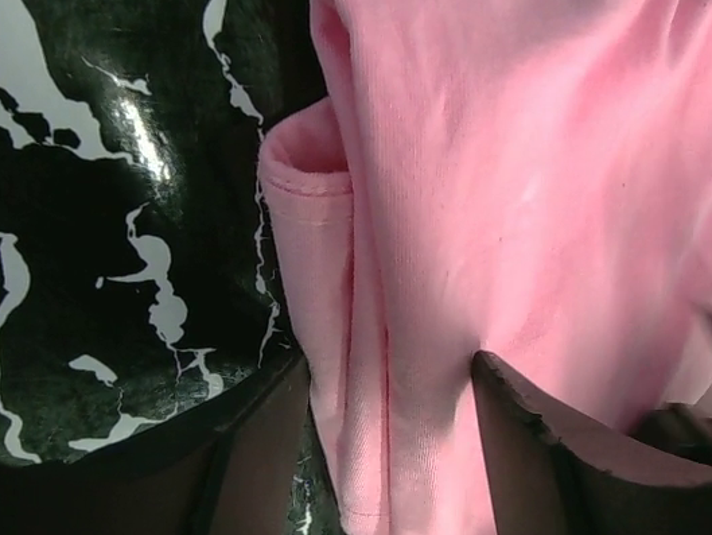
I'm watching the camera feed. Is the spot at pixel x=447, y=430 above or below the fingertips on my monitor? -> Below
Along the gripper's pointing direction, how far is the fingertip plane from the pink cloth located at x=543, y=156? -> 3.3 centimetres
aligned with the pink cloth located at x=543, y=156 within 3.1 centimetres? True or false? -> False
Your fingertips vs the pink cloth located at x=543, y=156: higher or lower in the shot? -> Lower
